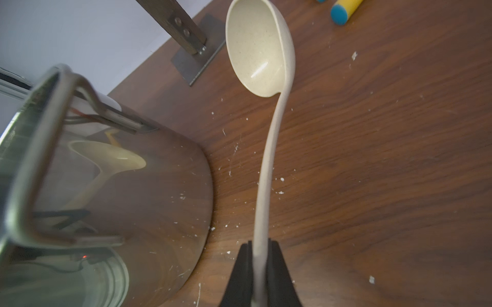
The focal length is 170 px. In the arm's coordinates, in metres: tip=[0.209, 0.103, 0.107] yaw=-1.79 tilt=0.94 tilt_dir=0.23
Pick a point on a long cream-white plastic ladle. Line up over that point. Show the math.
Long cream-white plastic ladle: pixel (260, 45)
Spot straight below the gripper: (305, 239)
Gap right in the image ≈ -0.005 m
Gap up in the image ≈ 0.163 m
Image right, in the arm's axes = (cos(yaw), sin(yaw)) = (cos(-1.79), sin(-1.79)) = (-0.217, -0.976)
Image up, in the arm's axes = (-sin(yaw), cos(yaw)) = (0.976, -0.217)
Move = gap right × image right + gap up × image up = -0.005 × (-0.217, -0.976) + 0.163 × (0.976, -0.217) = (0.160, -0.030) m
New position = tip + move = (0.209, 0.103) + (0.160, -0.030) = (0.369, 0.073) m
Length of the move = √(0.160² + (-0.030)²) = 0.163 m
Lined up before the move (within 0.02 m)? 0.163 ≥ 0.02, so no
